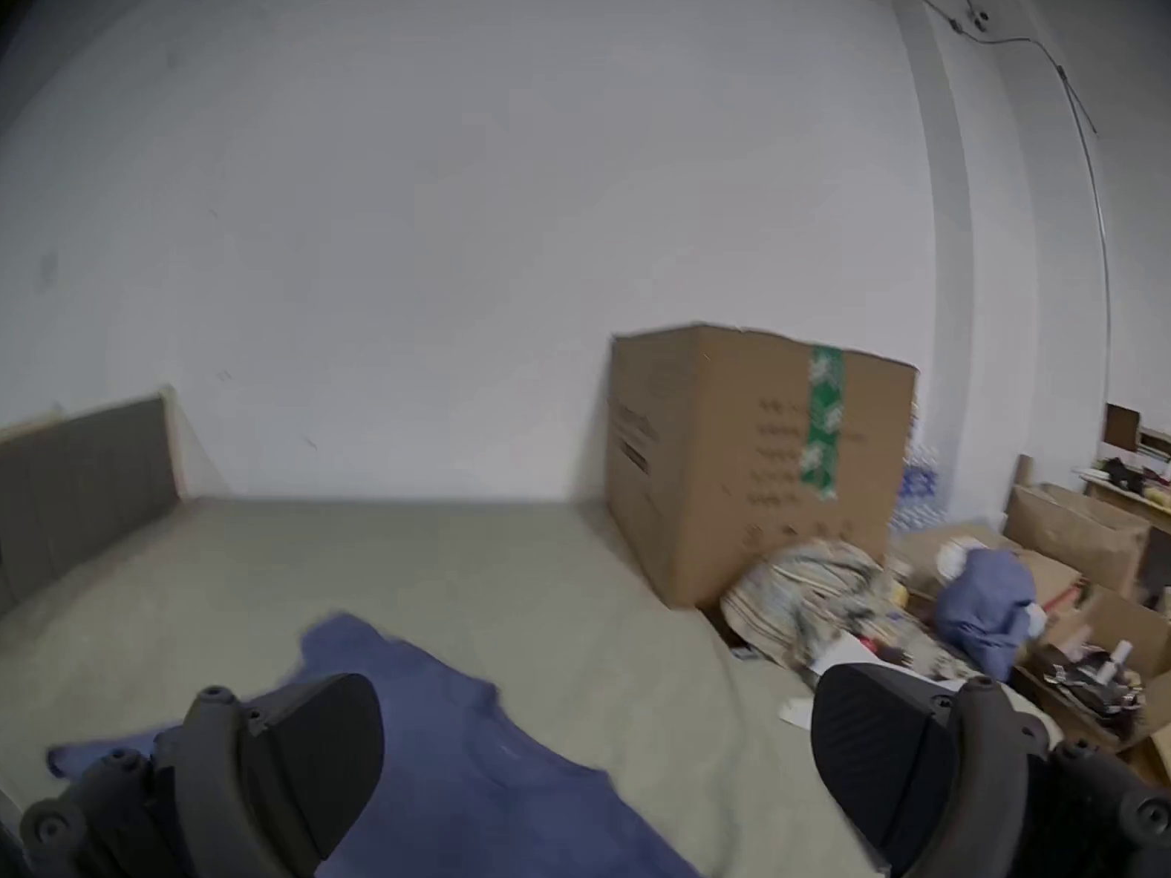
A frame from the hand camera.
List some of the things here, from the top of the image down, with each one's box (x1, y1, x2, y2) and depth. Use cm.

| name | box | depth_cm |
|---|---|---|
| large cardboard box | [607, 324, 916, 606] | 67.8 |
| water bottle pack | [891, 445, 944, 534] | 135.5 |
| patterned cloth | [721, 540, 982, 681] | 60.7 |

